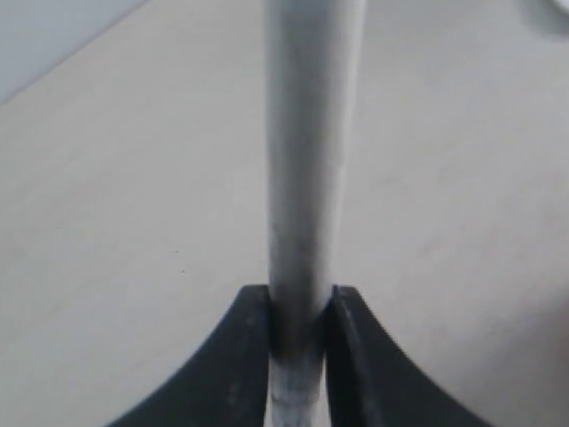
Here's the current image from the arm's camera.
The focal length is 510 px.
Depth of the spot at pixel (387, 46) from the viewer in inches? Somewhere near 14.8 inches.
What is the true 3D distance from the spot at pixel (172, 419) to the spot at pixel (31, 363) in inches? Straight line: 14.7 inches.
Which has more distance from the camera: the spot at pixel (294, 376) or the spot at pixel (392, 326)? The spot at pixel (392, 326) is deeper.
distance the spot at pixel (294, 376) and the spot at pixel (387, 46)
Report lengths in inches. About 12.4 inches, straight-line.
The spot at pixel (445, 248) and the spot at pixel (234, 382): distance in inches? Estimated: 10.5 inches.
